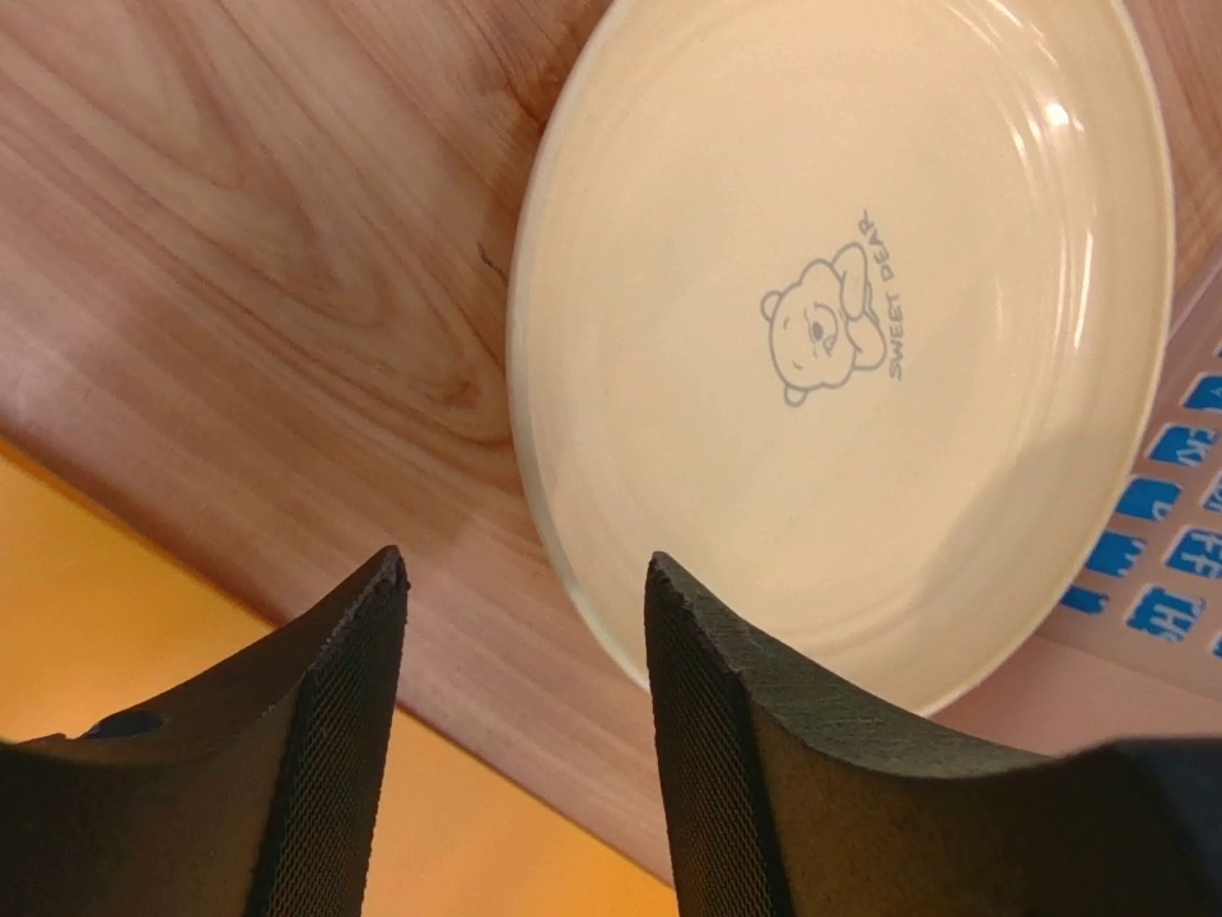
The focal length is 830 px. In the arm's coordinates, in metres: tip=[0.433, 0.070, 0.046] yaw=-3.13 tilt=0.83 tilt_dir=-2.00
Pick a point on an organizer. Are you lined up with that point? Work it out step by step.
Organizer: at (1193, 603)
Where the gripper would land if it went straight down: (456, 532)
Offset right in the image ~ 0.186 m
Offset up in the image ~ -0.024 m
Image right, in the arm's axes = (cos(yaw), sin(yaw)) = (cos(-3.13), sin(-3.13)) = (-1.000, -0.012)
Image up, in the arm's axes = (-sin(yaw), cos(yaw)) = (0.012, -1.000)
Move = offset right * image right + offset up * image up = 0.186 * (-1.000, -0.012) + (-0.024) * (0.012, -1.000) = (-0.186, 0.022) m
Target = tip + move = (0.433, 0.070) + (-0.186, 0.022) = (0.247, 0.092) m
Length of the move = sqrt((-0.186)**2 + 0.022**2) = 0.187 m
Lined up (within 0.02 m)? 0.187 >= 0.02, so no
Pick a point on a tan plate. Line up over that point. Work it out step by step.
Tan plate: at (842, 278)
Where the gripper would land if it went straight down: (456, 532)
Offset right in the image ~ 0.101 m
Offset up in the image ~ 0.058 m
Image right, in the arm's axes = (cos(yaw), sin(yaw)) = (cos(-3.13), sin(-3.13)) = (-1.000, -0.012)
Image up, in the arm's axes = (-sin(yaw), cos(yaw)) = (0.012, -1.000)
Move = offset right * image right + offset up * image up = 0.101 * (-1.000, -0.012) + 0.058 * (0.012, -1.000) = (-0.100, -0.059) m
Target = tip + move = (0.433, 0.070) + (-0.100, -0.059) = (0.333, 0.011) m
Length of the move = sqrt((-0.100)**2 + (-0.059)**2) = 0.116 m
Lined up before the move (within 0.02 m)? 0.116 >= 0.02, so no
